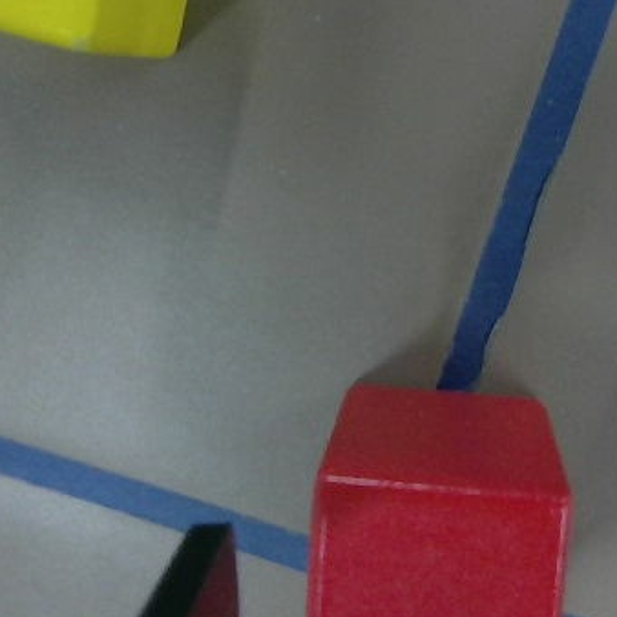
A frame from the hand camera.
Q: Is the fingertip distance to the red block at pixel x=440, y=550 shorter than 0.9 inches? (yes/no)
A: Yes.
